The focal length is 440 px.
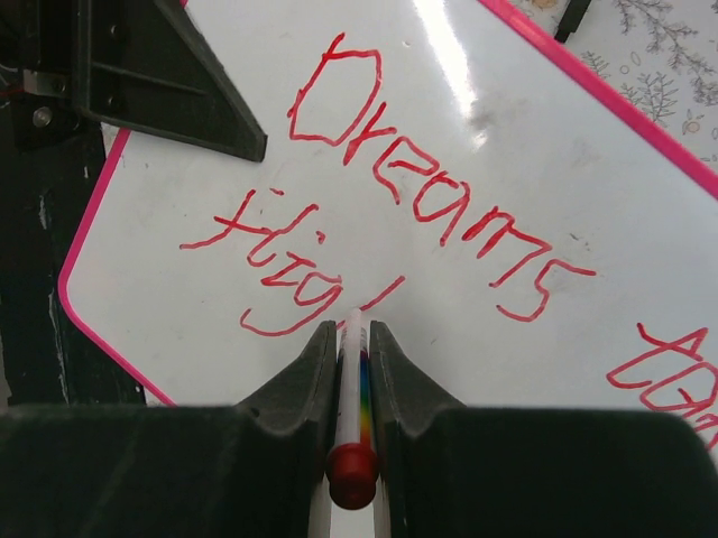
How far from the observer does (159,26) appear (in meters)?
0.18

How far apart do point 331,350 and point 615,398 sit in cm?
14.2

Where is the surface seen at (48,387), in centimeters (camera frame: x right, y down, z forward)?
(-25.6, 9.3, 35.9)

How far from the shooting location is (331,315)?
0.22 meters

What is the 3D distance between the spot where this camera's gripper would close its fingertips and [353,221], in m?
0.07

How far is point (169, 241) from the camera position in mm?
233

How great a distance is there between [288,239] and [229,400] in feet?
0.36

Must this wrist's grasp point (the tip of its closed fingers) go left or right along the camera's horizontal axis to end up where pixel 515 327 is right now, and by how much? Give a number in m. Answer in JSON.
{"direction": "right", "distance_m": 0.070}

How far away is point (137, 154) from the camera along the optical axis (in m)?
0.22

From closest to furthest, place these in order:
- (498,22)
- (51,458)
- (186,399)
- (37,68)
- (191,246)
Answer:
(51,458) → (498,22) → (37,68) → (191,246) → (186,399)

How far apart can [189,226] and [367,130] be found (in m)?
0.11

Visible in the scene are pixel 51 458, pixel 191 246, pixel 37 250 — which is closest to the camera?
pixel 51 458

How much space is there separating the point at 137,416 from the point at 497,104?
0.17 meters

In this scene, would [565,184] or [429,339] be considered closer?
[565,184]

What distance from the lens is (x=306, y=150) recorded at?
196 millimetres

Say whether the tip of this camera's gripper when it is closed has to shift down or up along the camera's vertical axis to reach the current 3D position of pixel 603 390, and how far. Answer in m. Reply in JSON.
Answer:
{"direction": "down", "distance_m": 0.031}

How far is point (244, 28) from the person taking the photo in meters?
0.19

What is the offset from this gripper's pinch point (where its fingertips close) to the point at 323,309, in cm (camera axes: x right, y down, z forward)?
(-1.6, -0.1, 7.0)

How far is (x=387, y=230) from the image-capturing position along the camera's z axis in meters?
0.20

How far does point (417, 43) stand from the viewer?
0.17 m

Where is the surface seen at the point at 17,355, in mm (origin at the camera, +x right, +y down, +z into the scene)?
(-290, 69, 369)

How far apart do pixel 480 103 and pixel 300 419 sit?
144mm

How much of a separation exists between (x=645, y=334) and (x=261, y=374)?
18.6cm

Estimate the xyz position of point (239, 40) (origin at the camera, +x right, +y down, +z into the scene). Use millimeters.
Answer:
(-52, -101, 189)

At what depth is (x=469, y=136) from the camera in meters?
0.17

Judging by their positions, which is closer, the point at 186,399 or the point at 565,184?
the point at 565,184

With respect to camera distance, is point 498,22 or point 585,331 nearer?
point 498,22
